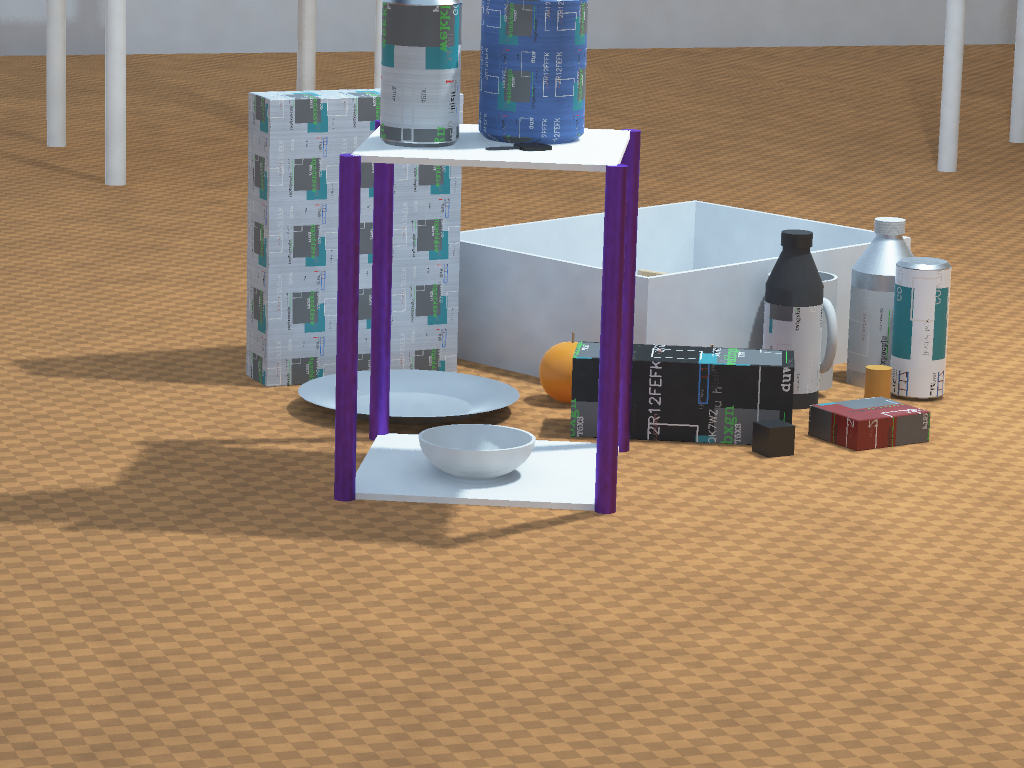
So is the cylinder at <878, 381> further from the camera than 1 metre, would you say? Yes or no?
yes
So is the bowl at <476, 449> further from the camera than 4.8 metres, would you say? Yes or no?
no
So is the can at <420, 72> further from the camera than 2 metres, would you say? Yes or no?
yes
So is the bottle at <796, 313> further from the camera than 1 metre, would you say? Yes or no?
yes
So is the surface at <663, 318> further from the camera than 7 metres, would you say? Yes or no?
no
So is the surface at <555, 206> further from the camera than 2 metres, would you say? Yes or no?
yes
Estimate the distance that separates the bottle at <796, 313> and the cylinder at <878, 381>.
0.11 metres
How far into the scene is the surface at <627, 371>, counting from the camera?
2.75 metres
